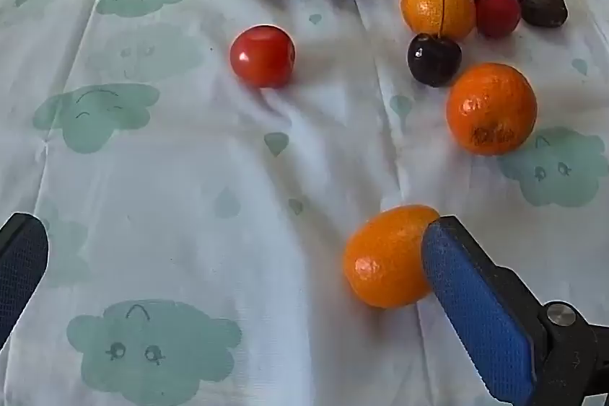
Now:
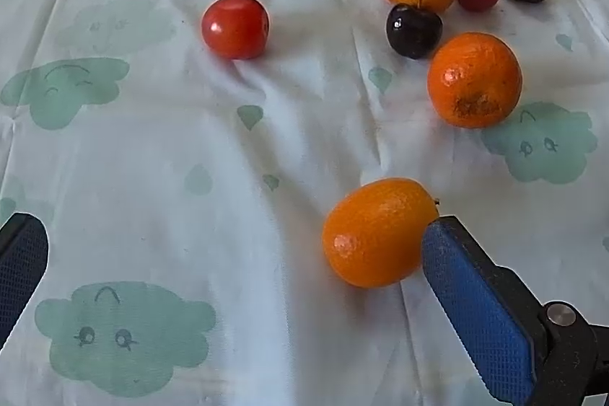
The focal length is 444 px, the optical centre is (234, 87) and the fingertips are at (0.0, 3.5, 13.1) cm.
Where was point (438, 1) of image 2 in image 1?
[457, 30]
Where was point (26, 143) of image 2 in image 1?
[59, 165]
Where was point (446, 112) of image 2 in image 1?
[463, 140]
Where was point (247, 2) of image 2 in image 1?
[273, 32]
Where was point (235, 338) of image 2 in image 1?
[259, 354]
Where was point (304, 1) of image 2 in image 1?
[329, 30]
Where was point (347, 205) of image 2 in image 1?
[367, 231]
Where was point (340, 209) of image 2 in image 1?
[360, 234]
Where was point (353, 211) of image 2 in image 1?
[373, 236]
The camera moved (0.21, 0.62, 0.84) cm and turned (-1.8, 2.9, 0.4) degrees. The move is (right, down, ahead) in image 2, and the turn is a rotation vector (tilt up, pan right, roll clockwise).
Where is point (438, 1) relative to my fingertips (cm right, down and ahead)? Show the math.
In image 1: (457, 30)
Lens distortion: too large to triangulate
Estimated depth: about 20.0 cm
Right of the camera: about 10.0 cm
Down from the camera: about -4.2 cm
From the fingertips = (right, down, depth) - fingertips = (10.0, -4.2, 20.0) - (0.0, 3.5, 13.1) = (10.0, -7.7, 6.9) cm
Between the fingers? no
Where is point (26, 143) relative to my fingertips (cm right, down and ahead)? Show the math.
In image 1: (59, 165)
Lens distortion: large, but it mostly cancels out here
Without the rotation = (59, 165) rotated by (1.8, -2.9, -0.4) degrees = (34, 154)
Shift in y = 154 - 143 = 11 px
Pixels from centre = 154 - 87 = 67 px
Depth = (focal length * move down - pixels from centre * move ahead) / shift = (444 * 0.62 - 67 * 0.84) / 11 = (275.28 - 56.28) / 11 = 219 / 11 = 19.9 cm
Right of the camera: about -10.2 cm
Down from the camera: about 2.7 cm
From the fingertips = (right, down, depth) - fingertips = (-10.2, 2.7, 19.9) - (0.0, 3.5, 13.1) = (-10.2, -0.8, 6.8) cm
Between the fingers? no
